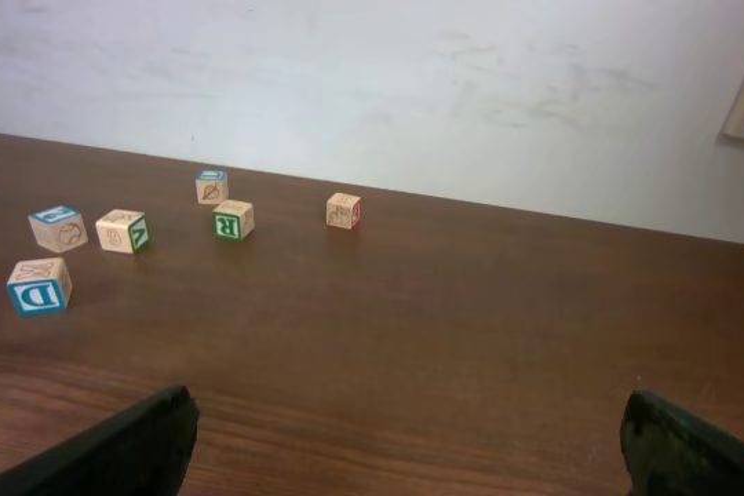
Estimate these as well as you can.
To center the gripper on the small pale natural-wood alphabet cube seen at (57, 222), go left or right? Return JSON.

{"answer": "left"}

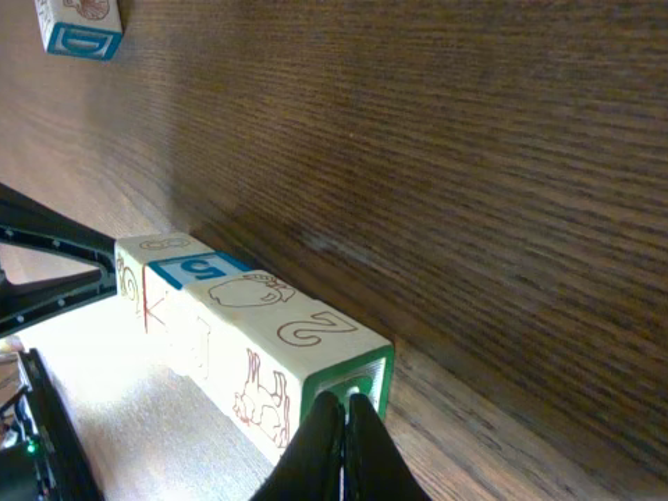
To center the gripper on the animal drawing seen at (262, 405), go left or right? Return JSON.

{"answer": "left"}

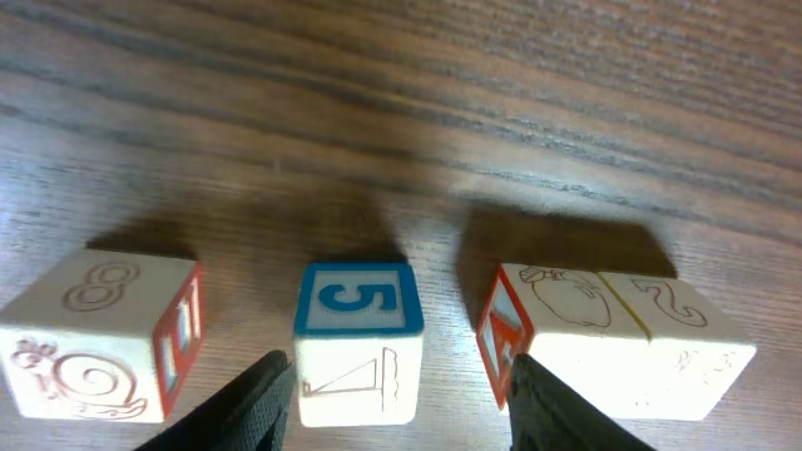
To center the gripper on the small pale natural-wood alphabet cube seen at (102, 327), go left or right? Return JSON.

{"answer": "left"}

